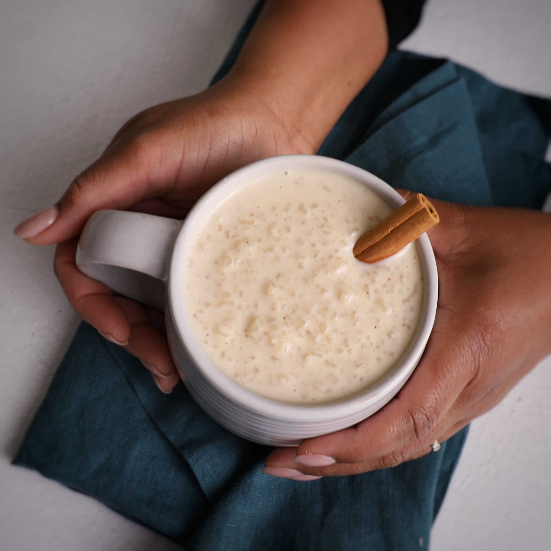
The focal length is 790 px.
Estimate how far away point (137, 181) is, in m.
0.35
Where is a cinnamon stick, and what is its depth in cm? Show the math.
Location: (397, 229)
Edge pixels: (356, 257), (431, 205)
Apparent size = √((431 - 356)² + (257 - 205)²) = 91 px
True size ≈ 3.3 cm
Depth = focal length · true size / apparent size = 790 · 3.3 / 91 = 28.6 cm
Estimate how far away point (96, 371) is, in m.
0.37
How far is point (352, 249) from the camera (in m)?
0.30
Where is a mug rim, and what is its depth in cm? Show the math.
Location: (237, 388)
Edge pixels: (212, 188), (376, 401)
Apparent size = √((376 - 212)² + (401 - 188)²) = 269 px
True size ≈ 9.9 cm
Depth = focal length · true size / apparent size = 790 · 9.9 / 269 = 29.1 cm
